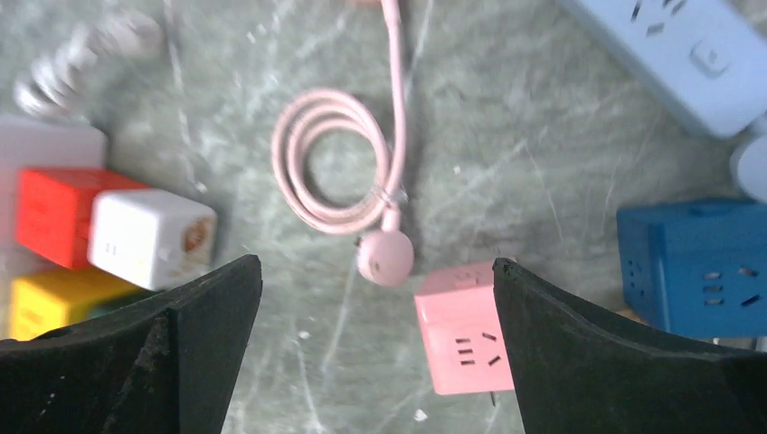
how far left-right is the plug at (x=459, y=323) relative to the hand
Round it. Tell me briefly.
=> Best guess: 4 centimetres right.
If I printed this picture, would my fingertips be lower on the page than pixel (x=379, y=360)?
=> No.
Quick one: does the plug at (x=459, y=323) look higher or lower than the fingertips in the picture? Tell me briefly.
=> The plug at (x=459, y=323) is lower in the picture.
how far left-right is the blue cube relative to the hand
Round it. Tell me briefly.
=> Best guess: 15 centimetres right.
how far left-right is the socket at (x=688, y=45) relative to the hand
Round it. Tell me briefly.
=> Best guess: 16 centimetres right.
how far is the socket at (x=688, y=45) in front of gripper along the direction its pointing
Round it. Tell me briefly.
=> 11 centimetres or so.
